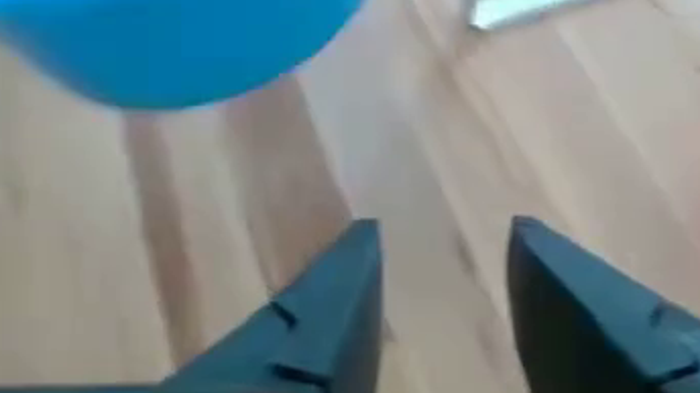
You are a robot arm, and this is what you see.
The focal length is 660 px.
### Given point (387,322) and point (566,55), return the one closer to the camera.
point (387,322)

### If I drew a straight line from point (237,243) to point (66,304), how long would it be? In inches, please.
2.9

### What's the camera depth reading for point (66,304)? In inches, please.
11.4

